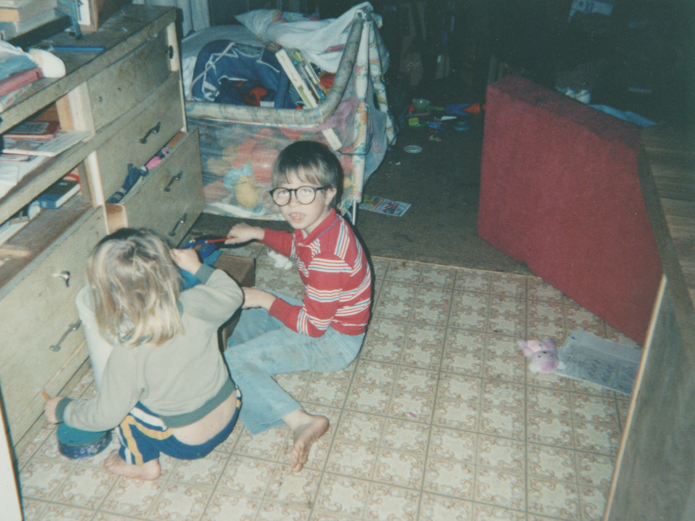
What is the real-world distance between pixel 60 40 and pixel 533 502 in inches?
74.7

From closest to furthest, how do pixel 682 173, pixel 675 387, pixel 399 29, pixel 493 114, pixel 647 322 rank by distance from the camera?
1. pixel 675 387
2. pixel 682 173
3. pixel 647 322
4. pixel 493 114
5. pixel 399 29

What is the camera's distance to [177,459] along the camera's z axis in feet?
5.49

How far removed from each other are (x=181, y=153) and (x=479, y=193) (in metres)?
1.71

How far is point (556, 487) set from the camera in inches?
64.8

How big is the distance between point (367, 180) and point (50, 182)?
214 centimetres

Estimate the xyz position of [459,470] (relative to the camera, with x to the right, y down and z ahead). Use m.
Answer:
(0.32, 0.60, 1.68)

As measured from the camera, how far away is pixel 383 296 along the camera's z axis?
2.42m

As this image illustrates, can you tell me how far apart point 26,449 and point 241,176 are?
139 centimetres

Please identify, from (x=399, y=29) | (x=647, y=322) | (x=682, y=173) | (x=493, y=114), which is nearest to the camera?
(x=682, y=173)

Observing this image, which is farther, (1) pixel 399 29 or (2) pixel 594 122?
(1) pixel 399 29

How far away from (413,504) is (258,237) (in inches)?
38.4

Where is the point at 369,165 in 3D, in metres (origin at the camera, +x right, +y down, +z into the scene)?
(0.11, -0.47, 2.92)

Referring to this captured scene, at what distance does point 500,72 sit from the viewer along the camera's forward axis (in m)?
4.78

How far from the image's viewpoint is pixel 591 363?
6.77 ft

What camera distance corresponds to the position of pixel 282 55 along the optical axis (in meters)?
2.64

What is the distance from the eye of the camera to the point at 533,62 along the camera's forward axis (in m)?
4.16

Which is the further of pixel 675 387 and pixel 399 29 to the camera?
pixel 399 29

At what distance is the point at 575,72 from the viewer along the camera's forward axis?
4.38 m

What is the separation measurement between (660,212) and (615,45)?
4188 mm

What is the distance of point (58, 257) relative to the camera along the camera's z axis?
1566mm

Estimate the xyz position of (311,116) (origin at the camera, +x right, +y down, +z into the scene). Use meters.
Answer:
(-0.15, -0.60, 2.43)

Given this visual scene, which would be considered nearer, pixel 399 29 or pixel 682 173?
pixel 682 173
